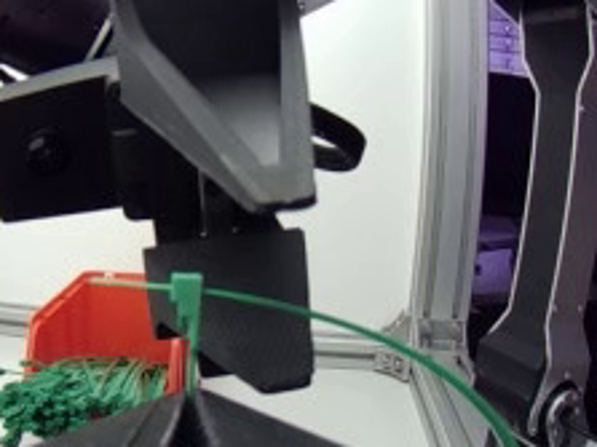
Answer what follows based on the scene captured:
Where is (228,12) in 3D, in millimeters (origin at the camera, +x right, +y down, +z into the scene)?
(-17, -57, 156)

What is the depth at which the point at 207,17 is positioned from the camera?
0.15m

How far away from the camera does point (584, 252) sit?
0.41 m

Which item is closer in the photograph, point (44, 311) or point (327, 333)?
point (44, 311)

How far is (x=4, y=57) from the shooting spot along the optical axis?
221 mm

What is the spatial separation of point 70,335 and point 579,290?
50.0cm

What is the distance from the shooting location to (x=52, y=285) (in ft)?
2.73

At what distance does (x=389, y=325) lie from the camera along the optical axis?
82.5 centimetres

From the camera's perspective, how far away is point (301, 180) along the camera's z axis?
0.13 meters

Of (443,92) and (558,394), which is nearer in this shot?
(558,394)

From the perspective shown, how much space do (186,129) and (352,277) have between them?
70.0 centimetres

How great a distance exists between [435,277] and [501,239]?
3.540ft

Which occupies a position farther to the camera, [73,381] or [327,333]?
[327,333]

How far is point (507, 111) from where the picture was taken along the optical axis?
5.702ft

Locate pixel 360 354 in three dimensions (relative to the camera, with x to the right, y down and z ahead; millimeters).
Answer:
(86, 175, 803)

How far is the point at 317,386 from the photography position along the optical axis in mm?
729

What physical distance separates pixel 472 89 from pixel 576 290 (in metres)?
0.40
